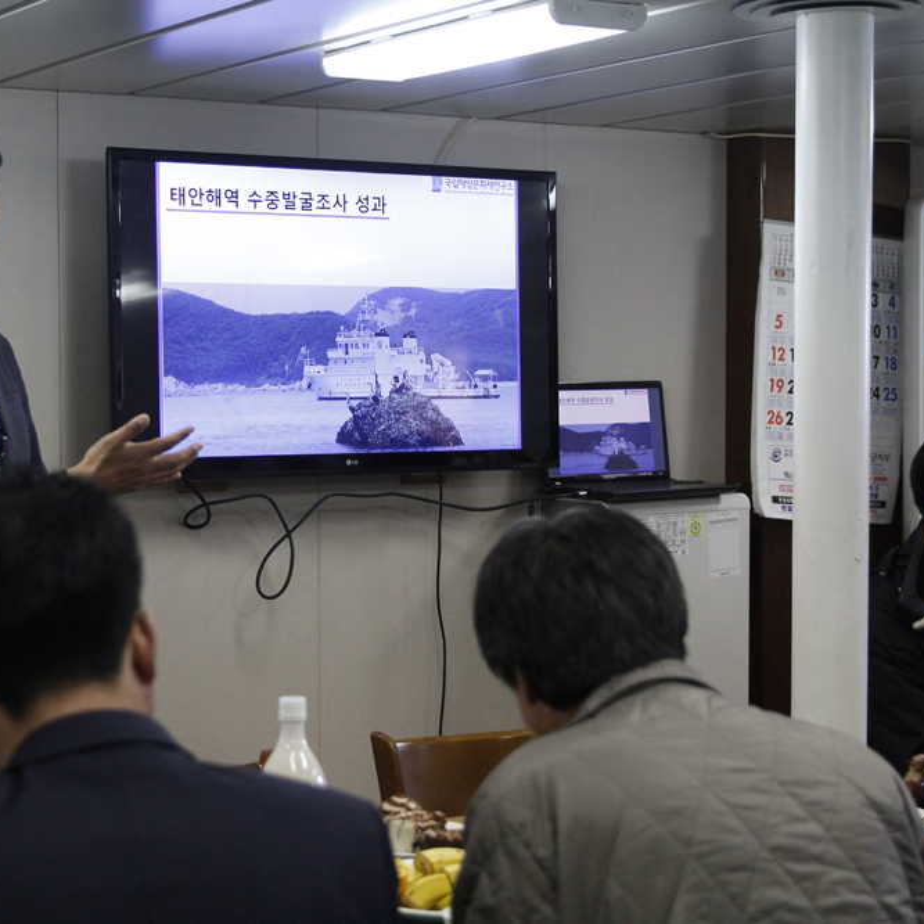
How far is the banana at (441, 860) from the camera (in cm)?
172.7
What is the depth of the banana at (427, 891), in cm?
164.2
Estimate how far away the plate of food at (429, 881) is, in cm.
165.5
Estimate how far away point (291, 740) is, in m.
1.697
